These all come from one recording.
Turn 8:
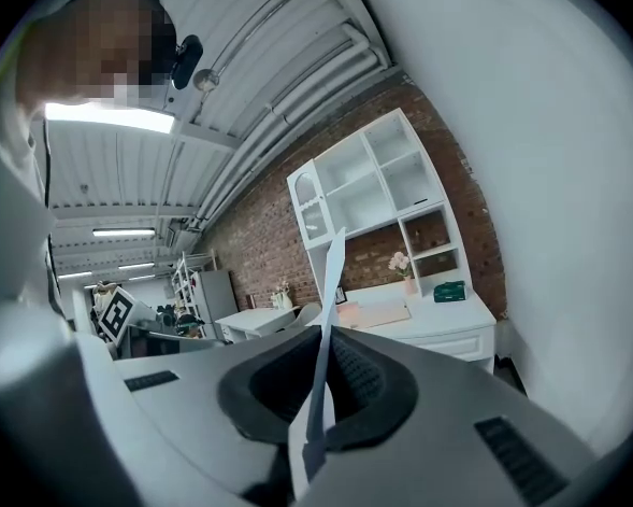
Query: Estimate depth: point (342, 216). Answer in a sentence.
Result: The depth at point (342, 216) is 1.26 meters.
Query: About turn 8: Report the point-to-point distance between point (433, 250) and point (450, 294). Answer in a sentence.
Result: The distance separating point (433, 250) and point (450, 294) is roughly 0.32 meters.
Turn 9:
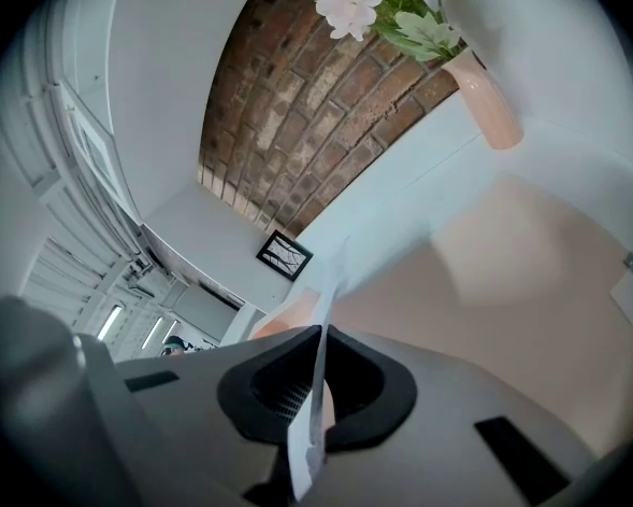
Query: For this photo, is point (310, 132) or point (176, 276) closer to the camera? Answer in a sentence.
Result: Of the two, point (310, 132) and point (176, 276), the one nearest the camera is point (310, 132).
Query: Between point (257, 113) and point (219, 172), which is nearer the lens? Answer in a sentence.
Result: Of point (219, 172) and point (257, 113), nearest the camera position is point (257, 113).
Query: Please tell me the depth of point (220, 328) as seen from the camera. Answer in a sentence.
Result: Relative to the camera, point (220, 328) sits at a depth of 2.01 meters.
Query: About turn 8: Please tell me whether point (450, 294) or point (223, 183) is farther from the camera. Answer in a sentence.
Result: Given point (450, 294) and point (223, 183), the farther one from the lens is point (223, 183).
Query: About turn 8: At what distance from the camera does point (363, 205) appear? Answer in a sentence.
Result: Along the camera's viewing axis, point (363, 205) is 1.21 meters out.
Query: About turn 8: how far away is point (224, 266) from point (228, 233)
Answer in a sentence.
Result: The estimated distance from point (224, 266) to point (228, 233) is 0.69 meters.
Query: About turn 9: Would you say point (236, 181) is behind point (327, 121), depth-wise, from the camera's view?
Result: yes
